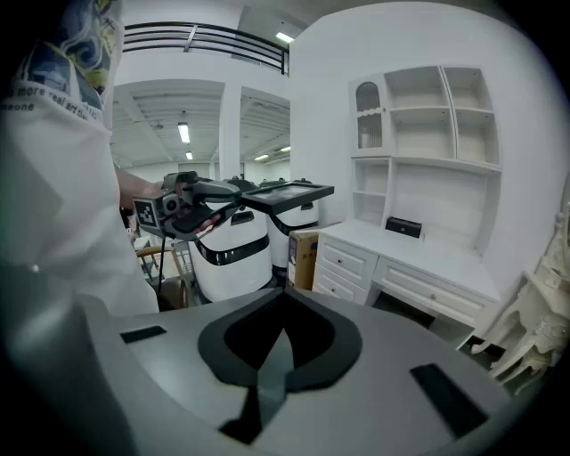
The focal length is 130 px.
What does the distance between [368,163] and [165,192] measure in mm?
1228

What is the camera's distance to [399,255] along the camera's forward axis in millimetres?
515

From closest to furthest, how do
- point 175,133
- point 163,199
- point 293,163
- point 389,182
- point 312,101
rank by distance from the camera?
point 163,199 → point 389,182 → point 312,101 → point 293,163 → point 175,133

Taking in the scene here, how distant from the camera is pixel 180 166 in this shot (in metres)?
4.197

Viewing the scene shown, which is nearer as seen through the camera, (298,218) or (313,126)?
(298,218)

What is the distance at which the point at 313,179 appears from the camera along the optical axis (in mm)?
1618

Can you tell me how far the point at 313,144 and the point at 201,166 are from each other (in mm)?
5012

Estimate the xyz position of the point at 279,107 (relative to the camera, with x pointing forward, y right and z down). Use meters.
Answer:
(2.076, -0.151, -2.258)

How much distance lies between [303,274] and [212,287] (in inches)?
27.27

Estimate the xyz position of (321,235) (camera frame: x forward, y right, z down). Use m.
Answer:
(0.828, 0.218, 0.060)

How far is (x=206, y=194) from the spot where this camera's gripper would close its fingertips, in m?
0.184

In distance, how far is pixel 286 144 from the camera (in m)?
3.614

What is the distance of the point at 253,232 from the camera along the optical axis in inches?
35.33

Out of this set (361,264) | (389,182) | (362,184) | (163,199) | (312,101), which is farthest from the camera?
(312,101)

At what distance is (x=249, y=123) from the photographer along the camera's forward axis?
2.720 m

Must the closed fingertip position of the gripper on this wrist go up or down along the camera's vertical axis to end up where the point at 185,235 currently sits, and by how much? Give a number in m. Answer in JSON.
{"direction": "up", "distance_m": 0.039}

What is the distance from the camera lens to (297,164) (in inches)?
70.77

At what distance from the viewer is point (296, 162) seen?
1.819m

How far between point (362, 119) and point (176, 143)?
16.695 feet

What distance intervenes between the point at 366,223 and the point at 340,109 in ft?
3.762

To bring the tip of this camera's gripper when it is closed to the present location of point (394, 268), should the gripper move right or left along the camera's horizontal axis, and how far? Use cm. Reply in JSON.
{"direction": "right", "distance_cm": 48.5}

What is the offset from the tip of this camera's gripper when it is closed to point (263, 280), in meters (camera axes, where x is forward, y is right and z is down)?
(0.951, -0.190, 0.400)

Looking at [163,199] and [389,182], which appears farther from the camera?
[389,182]

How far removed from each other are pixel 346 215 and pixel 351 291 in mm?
805

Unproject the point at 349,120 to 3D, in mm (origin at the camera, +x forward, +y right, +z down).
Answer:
(1007, 583, -986)

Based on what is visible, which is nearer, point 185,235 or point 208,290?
point 185,235

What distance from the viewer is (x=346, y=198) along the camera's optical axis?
1265mm
